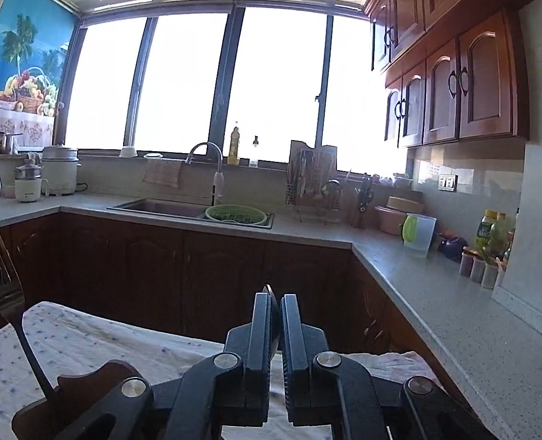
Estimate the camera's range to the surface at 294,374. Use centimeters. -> Depth: 7.7 cm.
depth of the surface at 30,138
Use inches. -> Roughly 60.6 in from the viewpoint.
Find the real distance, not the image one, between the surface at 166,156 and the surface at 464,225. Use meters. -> They're about 1.784 m apart.
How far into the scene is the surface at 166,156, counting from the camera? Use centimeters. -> About 186.4 cm.
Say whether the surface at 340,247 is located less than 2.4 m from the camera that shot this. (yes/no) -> yes
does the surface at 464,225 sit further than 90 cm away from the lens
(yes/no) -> yes
